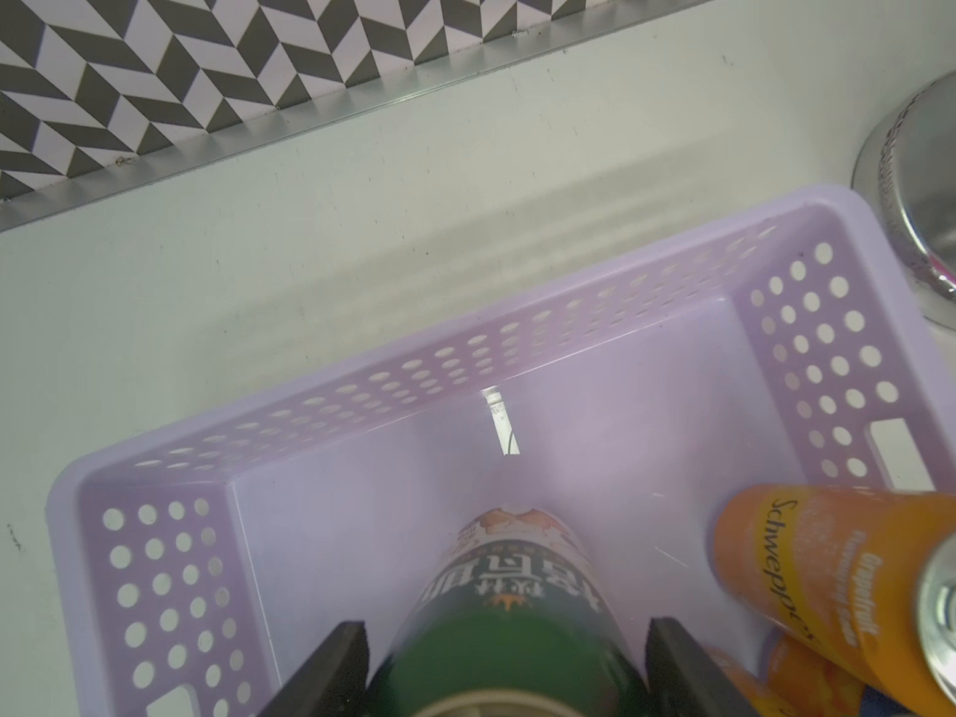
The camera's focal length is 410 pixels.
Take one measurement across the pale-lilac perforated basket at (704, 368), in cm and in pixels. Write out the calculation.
True size ≈ 33.9 cm
Opposite edges: (77, 687), (942, 365)
Size in pixels = √((942 − 77)² + (687 − 365)²) = 923 px
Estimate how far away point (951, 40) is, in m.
0.26
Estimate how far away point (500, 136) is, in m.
0.27
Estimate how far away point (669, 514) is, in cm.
22.7
